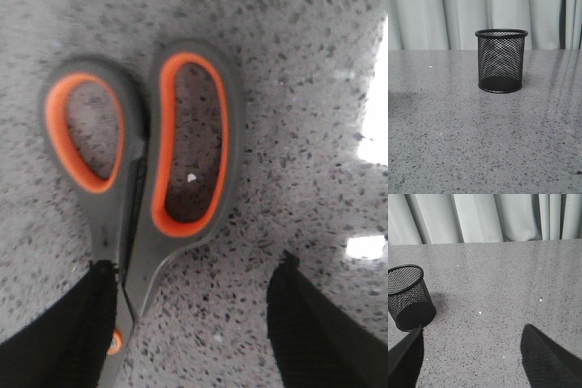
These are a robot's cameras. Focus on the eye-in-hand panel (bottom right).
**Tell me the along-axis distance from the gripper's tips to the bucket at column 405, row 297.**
about 20.9 centimetres

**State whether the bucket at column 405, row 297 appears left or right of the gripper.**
left

